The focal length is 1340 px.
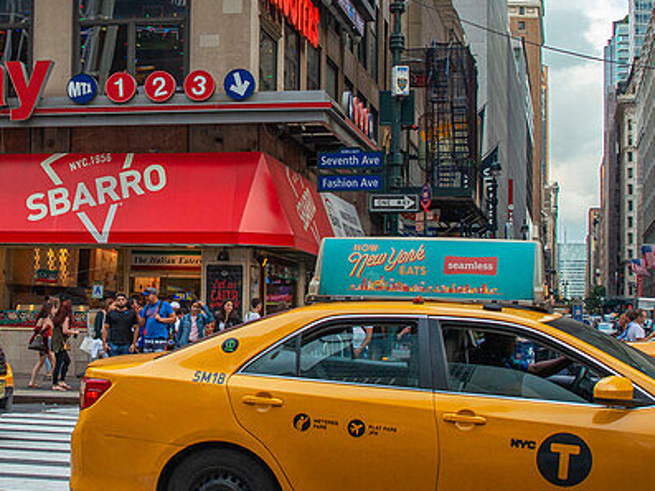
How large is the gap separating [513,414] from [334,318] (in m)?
1.20

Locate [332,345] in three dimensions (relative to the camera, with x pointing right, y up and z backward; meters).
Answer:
(0.02, -0.61, -8.45)

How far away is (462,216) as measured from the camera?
60088 mm

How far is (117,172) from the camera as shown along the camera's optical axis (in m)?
26.0

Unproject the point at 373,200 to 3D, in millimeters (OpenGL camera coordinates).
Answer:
(1027, 1064, -31297)

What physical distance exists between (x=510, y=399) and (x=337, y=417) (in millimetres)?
1007

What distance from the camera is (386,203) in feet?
102

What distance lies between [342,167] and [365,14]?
13186mm

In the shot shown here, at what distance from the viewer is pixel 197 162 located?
25919mm

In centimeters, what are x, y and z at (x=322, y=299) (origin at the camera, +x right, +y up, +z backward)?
(-5, -43, -1108)

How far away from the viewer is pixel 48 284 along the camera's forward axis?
87.5 ft

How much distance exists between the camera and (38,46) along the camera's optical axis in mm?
26364

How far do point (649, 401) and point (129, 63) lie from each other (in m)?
19.6

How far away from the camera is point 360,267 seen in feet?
36.7

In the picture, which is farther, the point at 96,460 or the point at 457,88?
the point at 457,88

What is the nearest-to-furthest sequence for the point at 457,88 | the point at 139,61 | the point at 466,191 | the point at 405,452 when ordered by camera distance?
1. the point at 405,452
2. the point at 139,61
3. the point at 466,191
4. the point at 457,88

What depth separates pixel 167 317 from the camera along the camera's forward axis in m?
22.2

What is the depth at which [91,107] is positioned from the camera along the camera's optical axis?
84.4 ft

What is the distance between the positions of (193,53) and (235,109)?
1.62 m

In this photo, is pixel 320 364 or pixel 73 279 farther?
pixel 73 279

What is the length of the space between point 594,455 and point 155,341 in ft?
48.8

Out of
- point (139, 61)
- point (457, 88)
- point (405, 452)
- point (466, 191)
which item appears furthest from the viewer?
point (457, 88)
